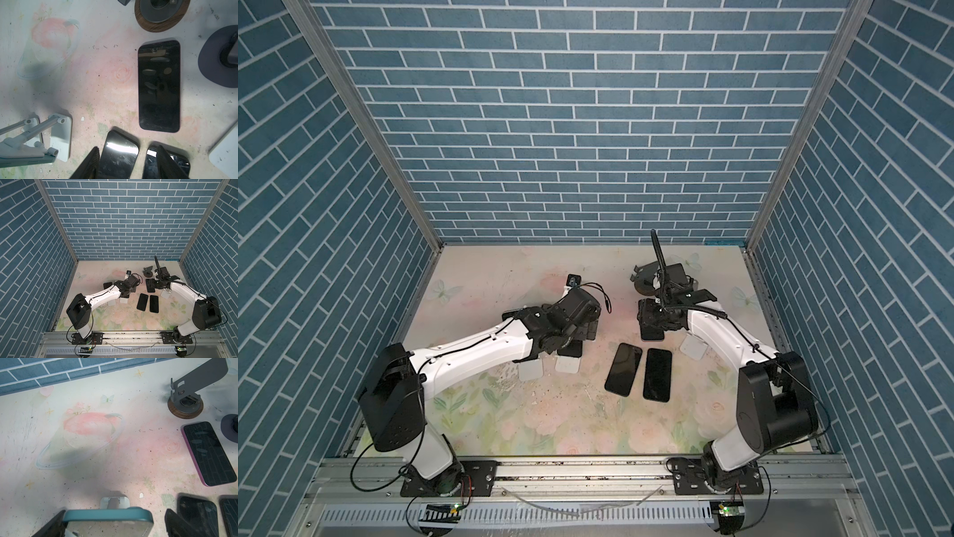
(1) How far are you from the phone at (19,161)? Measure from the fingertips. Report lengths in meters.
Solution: 0.185m.
